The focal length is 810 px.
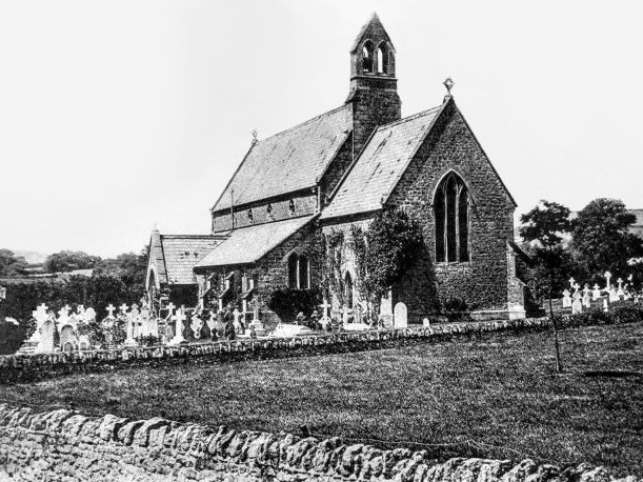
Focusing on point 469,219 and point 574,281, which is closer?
point 469,219

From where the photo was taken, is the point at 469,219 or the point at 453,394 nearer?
the point at 453,394

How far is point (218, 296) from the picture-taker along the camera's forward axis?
43.0 meters

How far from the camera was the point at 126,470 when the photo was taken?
11939mm

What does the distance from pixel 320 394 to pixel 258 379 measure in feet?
10.0

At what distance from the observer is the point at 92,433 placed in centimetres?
1264

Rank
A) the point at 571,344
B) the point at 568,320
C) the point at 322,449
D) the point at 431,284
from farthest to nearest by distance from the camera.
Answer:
the point at 431,284 → the point at 568,320 → the point at 571,344 → the point at 322,449

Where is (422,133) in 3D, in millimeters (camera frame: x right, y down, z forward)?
(4706, -5025, 37669)

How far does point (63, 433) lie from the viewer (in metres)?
13.1

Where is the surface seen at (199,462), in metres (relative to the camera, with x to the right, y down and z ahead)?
(-1.64, 2.99, 10.93)

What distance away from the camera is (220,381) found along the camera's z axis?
19.6m

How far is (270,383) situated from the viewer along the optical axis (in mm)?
18842

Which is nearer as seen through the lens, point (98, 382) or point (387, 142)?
point (98, 382)

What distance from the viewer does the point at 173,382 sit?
1963 centimetres

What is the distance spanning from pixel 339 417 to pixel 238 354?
961 centimetres

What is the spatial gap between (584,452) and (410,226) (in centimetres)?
2557

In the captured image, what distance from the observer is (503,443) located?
1152 centimetres

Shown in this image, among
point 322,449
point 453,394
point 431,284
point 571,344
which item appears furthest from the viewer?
point 431,284

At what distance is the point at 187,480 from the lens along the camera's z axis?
11099mm

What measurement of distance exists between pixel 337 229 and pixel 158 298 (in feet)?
45.2

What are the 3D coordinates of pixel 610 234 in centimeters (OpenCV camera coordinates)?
(2825, -67, 7875)

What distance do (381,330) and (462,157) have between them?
46.0ft

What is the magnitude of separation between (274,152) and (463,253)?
1934 cm
